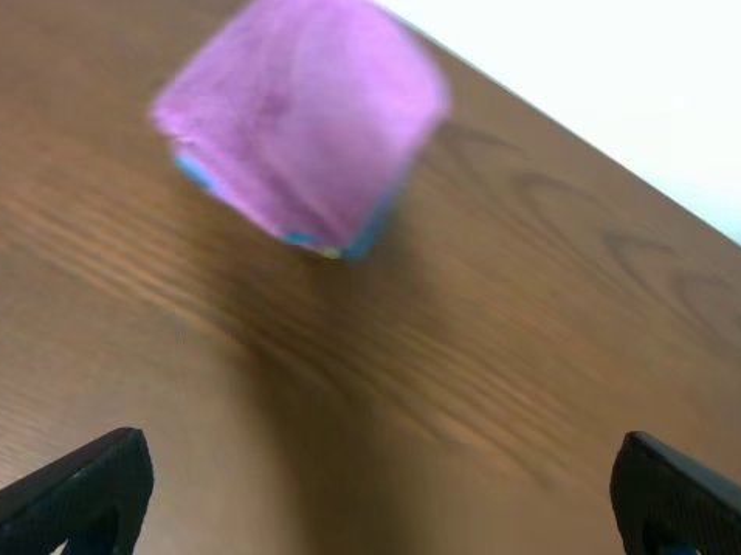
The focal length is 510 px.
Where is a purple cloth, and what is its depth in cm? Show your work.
Location: (303, 106)
Opposite edges: (217, 35), (398, 183)
Apparent span = sqrt((398 - 217)^2 + (183 - 35)^2) = 234 px
True span ≈ 12.4 cm
Distance = focal length * true span / apparent span = 510 * 12.4 / 234 = 27.0 cm
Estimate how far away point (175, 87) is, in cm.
25.3
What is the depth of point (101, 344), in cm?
29.1
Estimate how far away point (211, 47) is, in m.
0.264
